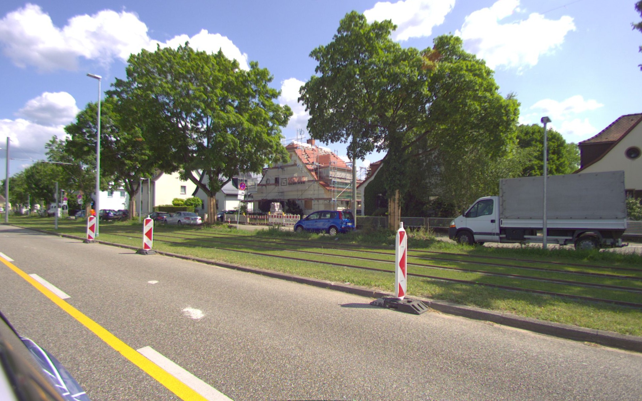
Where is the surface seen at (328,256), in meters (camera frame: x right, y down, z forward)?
(0.42, 1.86, 11.12)

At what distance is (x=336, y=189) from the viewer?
35.8 metres

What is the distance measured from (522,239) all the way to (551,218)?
3.96ft

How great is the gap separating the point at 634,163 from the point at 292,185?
29.2 meters

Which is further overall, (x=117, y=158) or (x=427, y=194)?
(x=117, y=158)

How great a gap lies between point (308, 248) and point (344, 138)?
802 centimetres

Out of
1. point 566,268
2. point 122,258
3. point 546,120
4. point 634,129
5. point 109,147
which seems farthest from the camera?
point 109,147

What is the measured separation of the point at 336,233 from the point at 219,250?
7638mm

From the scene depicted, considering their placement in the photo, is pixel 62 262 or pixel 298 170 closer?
pixel 62 262

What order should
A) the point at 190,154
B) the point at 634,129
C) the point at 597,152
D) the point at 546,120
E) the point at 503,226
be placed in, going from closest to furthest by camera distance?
the point at 546,120 < the point at 503,226 < the point at 634,129 < the point at 597,152 < the point at 190,154

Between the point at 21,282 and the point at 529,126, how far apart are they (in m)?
49.0

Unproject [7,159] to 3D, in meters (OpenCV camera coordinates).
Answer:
(-37.15, -4.70, 40.24)

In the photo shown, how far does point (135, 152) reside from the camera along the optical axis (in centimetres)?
3650

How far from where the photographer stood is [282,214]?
37.2 metres

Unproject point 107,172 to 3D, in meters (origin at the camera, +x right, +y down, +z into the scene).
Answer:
(-26.01, -3.23, 41.59)

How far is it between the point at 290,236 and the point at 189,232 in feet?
30.8

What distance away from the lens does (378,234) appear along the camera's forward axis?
1633 cm

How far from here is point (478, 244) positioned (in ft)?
43.4

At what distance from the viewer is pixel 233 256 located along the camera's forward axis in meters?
10.9

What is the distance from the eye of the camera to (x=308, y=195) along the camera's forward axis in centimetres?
3880

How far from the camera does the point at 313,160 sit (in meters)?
41.9

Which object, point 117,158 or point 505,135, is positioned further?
point 117,158

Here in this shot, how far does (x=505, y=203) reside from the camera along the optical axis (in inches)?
517
